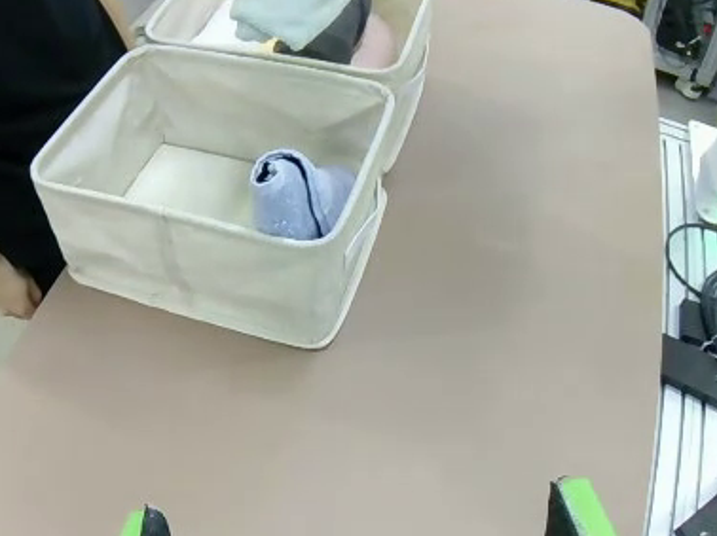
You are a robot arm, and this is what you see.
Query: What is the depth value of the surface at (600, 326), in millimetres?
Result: 648 mm, roughly.
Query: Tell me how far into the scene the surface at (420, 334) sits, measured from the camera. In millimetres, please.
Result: Somewhere near 630 mm.
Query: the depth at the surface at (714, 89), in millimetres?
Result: Around 2432 mm.
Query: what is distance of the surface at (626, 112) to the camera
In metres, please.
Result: I'd say 0.863 m.
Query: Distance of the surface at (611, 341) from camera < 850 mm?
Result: yes
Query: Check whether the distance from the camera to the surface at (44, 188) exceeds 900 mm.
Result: no
